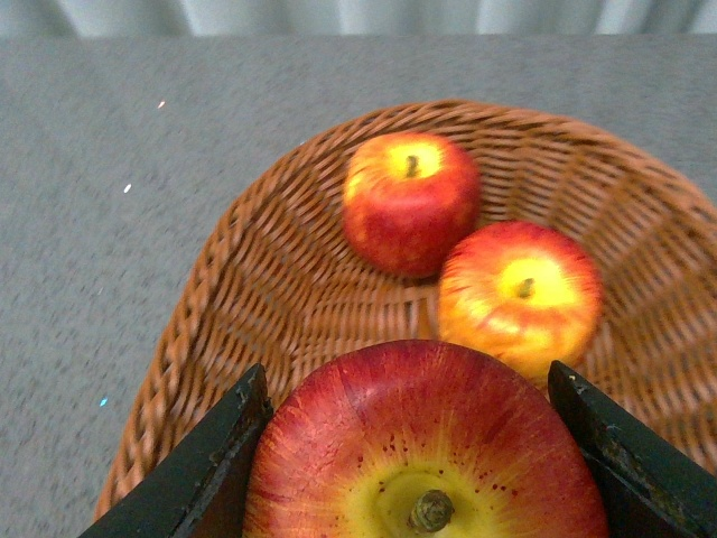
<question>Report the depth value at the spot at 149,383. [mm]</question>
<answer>Roughly 173 millimetres.</answer>
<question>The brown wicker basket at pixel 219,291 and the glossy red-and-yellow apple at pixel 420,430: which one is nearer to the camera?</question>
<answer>The glossy red-and-yellow apple.</answer>
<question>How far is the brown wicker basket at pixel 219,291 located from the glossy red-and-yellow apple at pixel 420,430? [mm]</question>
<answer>Roughly 154 millimetres.</answer>
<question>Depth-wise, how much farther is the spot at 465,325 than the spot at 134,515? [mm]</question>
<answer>Roughly 112 millimetres.</answer>
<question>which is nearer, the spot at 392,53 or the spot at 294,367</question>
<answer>The spot at 294,367.</answer>
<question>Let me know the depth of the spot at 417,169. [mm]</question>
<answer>Roughly 207 millimetres.</answer>
